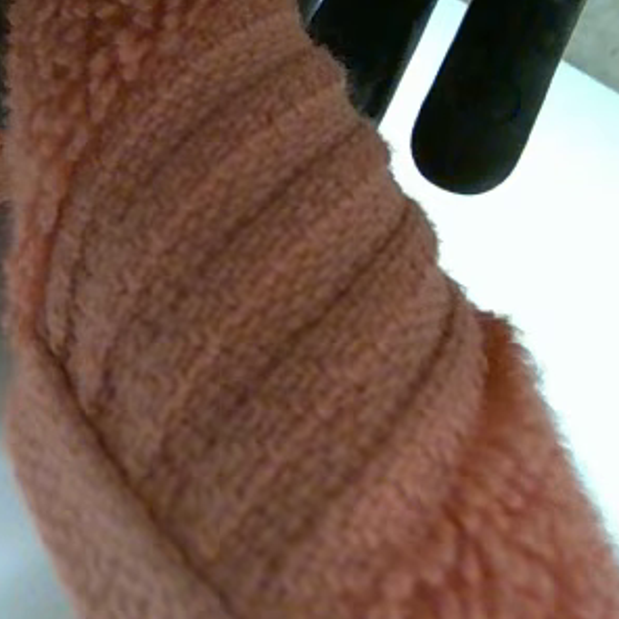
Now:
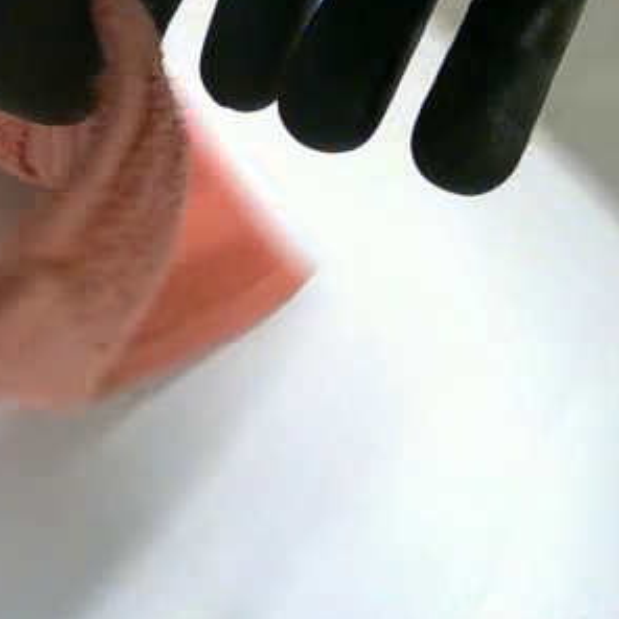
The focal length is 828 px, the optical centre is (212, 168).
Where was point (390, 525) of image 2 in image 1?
out of view
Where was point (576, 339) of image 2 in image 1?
out of view
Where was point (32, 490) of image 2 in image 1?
out of view
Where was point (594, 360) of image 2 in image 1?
out of view
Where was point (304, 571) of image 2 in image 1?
out of view
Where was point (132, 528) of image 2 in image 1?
out of view
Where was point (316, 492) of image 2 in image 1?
out of view
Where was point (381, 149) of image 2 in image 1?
out of view
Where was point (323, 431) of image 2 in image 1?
out of view
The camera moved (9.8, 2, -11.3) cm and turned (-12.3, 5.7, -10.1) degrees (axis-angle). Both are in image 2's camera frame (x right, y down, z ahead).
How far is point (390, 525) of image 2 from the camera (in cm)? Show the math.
In image 1: out of view, so can't triangulate
Depth ~ 41.6 cm
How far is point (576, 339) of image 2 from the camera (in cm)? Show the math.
In image 1: out of view, so can't triangulate
Depth ~ 58.2 cm
